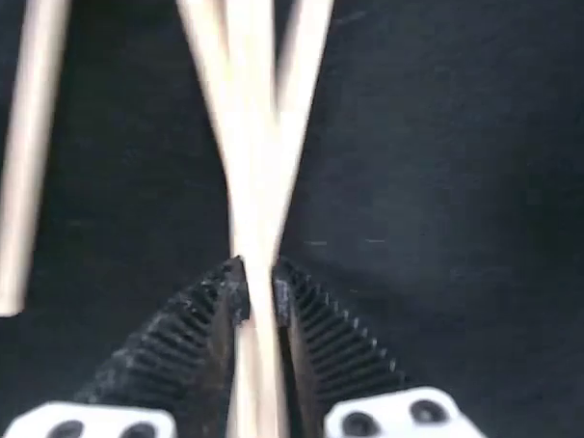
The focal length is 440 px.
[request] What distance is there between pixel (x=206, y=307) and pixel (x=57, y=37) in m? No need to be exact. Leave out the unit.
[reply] 0.08
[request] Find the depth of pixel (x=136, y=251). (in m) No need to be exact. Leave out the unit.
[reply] 0.13
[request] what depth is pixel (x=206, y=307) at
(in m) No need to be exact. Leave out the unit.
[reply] 0.11
